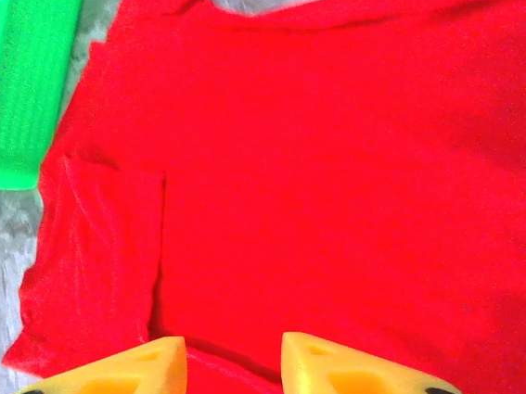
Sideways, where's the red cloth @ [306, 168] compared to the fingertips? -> right by 2.0 inches
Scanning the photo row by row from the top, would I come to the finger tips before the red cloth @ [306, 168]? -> no
